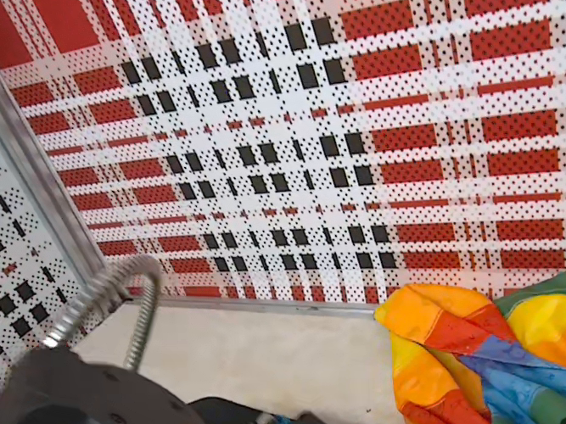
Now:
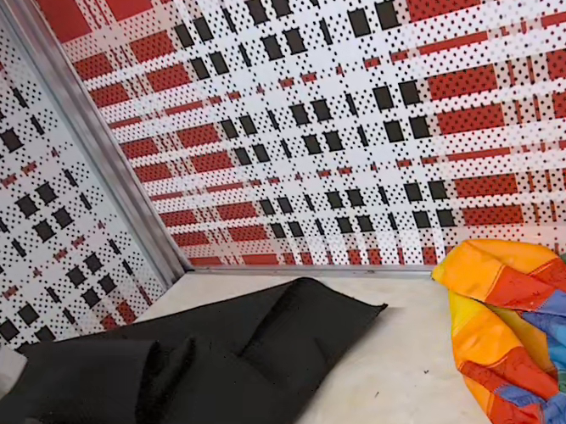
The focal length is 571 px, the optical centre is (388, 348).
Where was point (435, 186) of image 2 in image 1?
[378, 230]
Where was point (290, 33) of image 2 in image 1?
[239, 80]
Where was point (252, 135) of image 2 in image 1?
[198, 171]
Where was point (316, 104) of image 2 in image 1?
[263, 147]
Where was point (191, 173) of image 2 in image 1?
[132, 204]
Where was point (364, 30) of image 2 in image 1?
[312, 83]
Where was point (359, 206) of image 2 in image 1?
[303, 245]
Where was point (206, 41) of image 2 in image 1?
[154, 79]
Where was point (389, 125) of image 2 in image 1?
[335, 171]
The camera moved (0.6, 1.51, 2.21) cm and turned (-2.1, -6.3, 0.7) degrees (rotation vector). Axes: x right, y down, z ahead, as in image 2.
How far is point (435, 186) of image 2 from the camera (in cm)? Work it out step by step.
In image 1: (378, 230)
Lens distortion: small, but non-square pixels can throw off triangulation
Estimated depth ≈ 62.1 cm
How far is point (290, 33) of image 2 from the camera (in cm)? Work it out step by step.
In image 1: (239, 80)
Lens distortion: small, but non-square pixels can throw off triangulation
Estimated depth ≈ 57.3 cm
